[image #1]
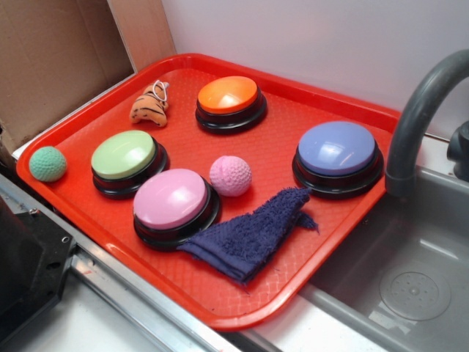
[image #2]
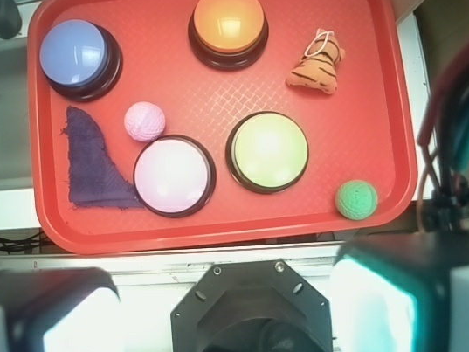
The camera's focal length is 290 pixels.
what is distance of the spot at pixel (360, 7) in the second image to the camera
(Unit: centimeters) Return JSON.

{"result_cm": 36.0}

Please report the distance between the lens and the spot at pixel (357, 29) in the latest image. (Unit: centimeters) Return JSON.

{"result_cm": 35.8}

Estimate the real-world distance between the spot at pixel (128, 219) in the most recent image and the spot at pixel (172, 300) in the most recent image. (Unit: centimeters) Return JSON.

{"result_cm": 10.8}

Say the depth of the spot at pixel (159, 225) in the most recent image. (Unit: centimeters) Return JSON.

{"result_cm": 33.1}

